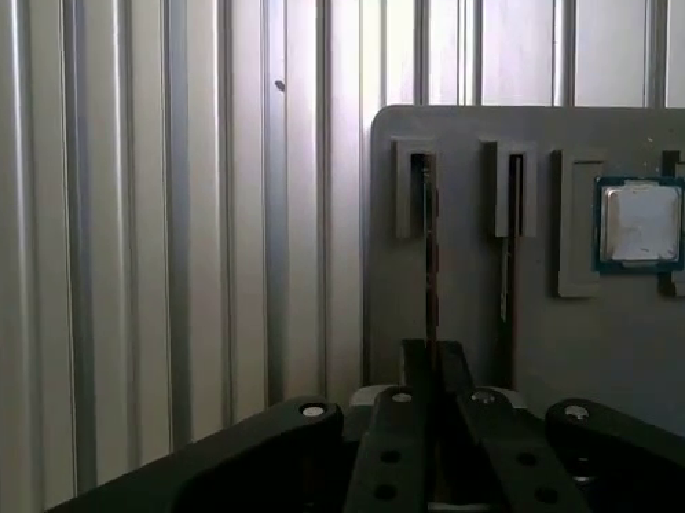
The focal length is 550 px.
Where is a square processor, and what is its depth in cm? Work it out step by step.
Pixel: (640, 211)
Opposite edges: (640, 178), (640, 271)
Apparent size = 271 − 178 = 93 px
Physical size ≈ 3.6 cm
Distance = focal length × physical size ÷ apparent size = 550 × 3.6 ÷ 93 = 21.3 cm
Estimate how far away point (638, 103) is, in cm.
22.4
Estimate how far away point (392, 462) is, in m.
0.09
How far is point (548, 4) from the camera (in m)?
0.22
